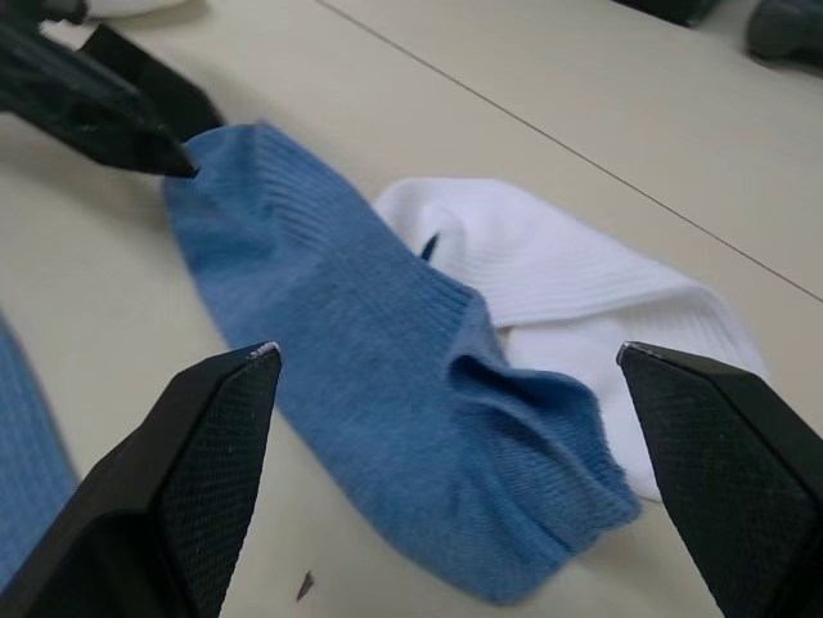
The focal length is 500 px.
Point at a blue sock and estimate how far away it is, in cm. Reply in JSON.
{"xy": [476, 460], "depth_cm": 15.1}
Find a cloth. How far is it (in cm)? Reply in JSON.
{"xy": [570, 295], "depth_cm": 19.2}
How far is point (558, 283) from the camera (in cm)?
19.5
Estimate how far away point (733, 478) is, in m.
0.069
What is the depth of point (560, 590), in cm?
13.5
